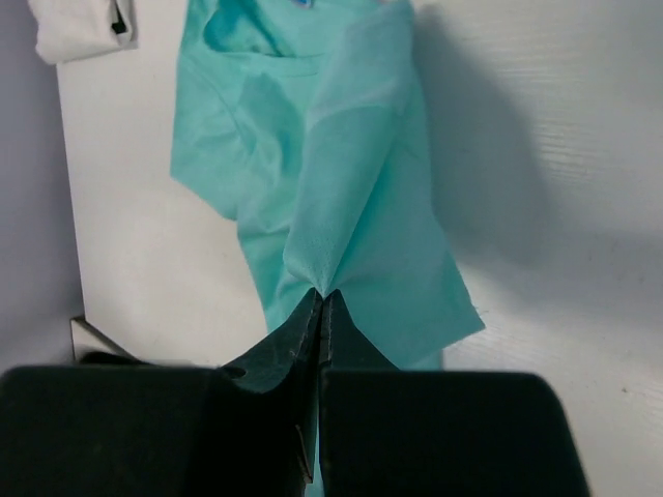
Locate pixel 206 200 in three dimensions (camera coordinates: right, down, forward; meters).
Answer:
(-0.151, -0.051, 0.458)

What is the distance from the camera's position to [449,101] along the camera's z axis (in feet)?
0.91

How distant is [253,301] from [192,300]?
0.407ft

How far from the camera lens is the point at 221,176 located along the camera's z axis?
429 millimetres

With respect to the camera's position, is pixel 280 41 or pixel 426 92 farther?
pixel 280 41

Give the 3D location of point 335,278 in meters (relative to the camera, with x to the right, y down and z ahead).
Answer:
(-0.002, 0.012, 0.145)

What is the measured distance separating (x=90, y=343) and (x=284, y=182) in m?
0.63

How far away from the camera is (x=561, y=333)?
0.857 feet

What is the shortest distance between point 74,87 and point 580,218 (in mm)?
717

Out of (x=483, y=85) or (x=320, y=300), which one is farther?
(x=483, y=85)

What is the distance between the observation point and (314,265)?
5.72 inches

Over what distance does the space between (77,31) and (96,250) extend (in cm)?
33.9

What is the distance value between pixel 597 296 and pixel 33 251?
0.86 meters

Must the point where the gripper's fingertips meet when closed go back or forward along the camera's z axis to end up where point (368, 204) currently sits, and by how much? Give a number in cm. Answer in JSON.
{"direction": "forward", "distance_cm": 2.8}

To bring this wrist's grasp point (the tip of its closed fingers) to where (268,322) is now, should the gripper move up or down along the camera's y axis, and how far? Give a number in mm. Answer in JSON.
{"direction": "down", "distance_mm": 59}

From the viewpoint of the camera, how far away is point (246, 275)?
0.45 m

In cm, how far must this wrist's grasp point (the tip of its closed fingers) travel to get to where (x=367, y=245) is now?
2.8

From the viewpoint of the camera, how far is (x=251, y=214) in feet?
1.26

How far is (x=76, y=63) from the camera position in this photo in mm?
607

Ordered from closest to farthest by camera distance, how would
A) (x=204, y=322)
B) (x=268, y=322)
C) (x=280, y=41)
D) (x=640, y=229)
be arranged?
(x=640, y=229) → (x=280, y=41) → (x=268, y=322) → (x=204, y=322)

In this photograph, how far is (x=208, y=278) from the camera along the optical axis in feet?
1.62

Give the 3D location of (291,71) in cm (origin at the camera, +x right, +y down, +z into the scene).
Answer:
(-4.2, -14.9, 34.7)

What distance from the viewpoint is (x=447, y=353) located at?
1.030 ft

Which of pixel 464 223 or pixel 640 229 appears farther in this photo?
pixel 464 223

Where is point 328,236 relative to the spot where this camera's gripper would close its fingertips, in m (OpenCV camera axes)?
(0.001, -0.022, 0.004)

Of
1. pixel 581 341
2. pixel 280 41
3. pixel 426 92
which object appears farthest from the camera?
pixel 280 41

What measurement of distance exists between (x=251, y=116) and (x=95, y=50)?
0.31 metres
